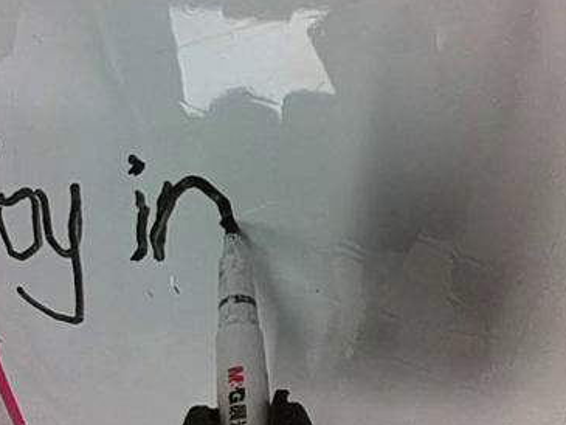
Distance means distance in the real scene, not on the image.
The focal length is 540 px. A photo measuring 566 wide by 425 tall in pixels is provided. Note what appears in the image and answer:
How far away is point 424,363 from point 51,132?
0.124 metres

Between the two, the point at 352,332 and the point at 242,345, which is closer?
the point at 242,345

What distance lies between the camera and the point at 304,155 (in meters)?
0.129

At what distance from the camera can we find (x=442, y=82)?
116 mm

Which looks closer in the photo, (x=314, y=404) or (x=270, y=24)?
(x=270, y=24)

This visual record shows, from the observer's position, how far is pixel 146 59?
0.406 feet

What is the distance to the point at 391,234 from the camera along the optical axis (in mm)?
134

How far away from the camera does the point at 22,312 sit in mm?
167

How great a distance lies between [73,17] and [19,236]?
0.237 feet

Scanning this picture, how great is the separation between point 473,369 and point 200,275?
0.277 feet

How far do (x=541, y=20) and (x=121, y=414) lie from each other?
7.10 inches

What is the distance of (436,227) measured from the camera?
13.1 cm

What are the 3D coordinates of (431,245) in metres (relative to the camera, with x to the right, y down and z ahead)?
(0.038, 0.009, 0.133)

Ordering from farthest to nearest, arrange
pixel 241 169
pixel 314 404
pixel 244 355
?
pixel 314 404, pixel 241 169, pixel 244 355

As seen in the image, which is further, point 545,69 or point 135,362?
point 135,362

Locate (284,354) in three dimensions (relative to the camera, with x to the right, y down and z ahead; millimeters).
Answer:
(1, 42, 154)

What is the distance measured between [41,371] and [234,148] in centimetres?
11.8

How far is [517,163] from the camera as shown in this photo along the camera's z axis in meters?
0.121

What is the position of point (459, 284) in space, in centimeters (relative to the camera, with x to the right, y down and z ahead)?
(4.7, 2.0, 13.7)

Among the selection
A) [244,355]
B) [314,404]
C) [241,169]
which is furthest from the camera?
[314,404]

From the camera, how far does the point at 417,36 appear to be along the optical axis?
113mm

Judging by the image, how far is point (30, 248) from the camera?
15.5 cm

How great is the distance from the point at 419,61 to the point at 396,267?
5.3cm
